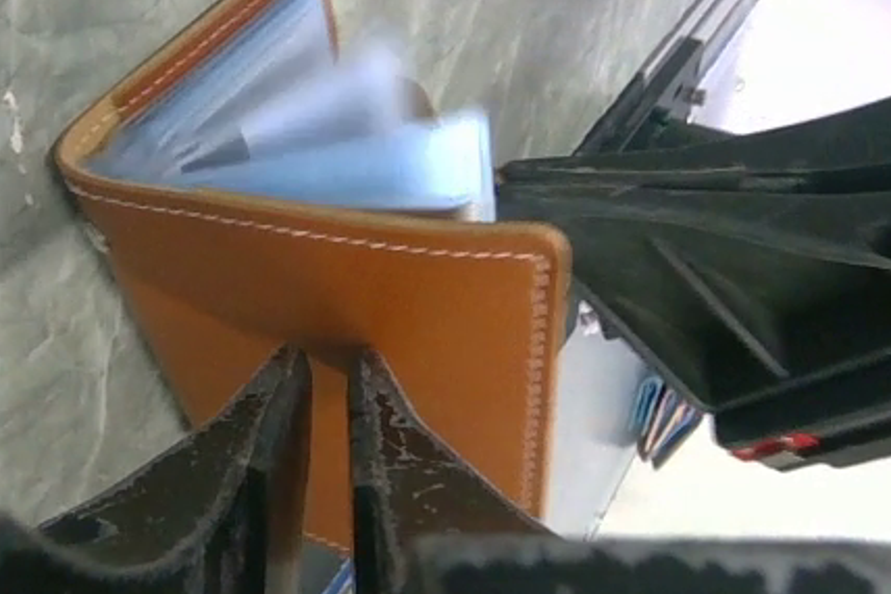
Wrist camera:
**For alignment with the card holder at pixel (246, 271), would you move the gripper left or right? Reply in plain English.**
With the gripper as reference, the card holder at pixel (246, 271) sits to the left.

